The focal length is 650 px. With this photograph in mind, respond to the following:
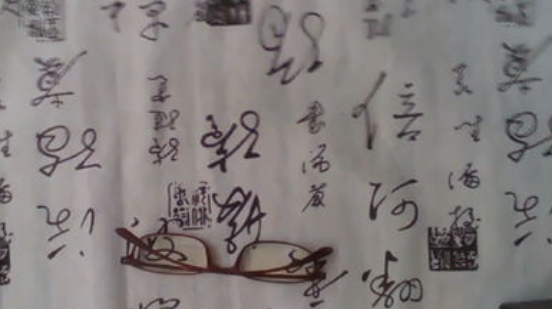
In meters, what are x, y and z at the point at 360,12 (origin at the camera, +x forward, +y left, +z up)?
(0.436, -0.055, 0.093)

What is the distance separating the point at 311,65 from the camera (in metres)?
0.432

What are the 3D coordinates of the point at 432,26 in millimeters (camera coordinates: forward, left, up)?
(440, -101, 84)

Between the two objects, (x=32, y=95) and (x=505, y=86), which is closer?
(x=32, y=95)

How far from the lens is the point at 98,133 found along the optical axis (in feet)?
1.369

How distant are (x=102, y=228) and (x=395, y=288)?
0.195 metres

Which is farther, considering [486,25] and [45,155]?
[486,25]

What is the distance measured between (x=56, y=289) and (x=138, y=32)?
0.177 metres

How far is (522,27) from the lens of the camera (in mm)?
445

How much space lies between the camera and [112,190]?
41.6 cm

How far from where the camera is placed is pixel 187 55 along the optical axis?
0.425 meters

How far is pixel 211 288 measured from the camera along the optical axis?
0.419 m

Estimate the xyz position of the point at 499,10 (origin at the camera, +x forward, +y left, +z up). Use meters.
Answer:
(0.444, -0.145, 0.094)

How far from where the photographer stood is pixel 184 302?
16.41 inches

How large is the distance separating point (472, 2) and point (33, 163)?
30.6 cm

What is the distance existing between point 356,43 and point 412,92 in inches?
1.91

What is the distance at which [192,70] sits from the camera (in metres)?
0.425

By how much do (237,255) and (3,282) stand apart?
0.503 ft

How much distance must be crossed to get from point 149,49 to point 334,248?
17.8 centimetres

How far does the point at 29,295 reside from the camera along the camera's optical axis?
408 millimetres
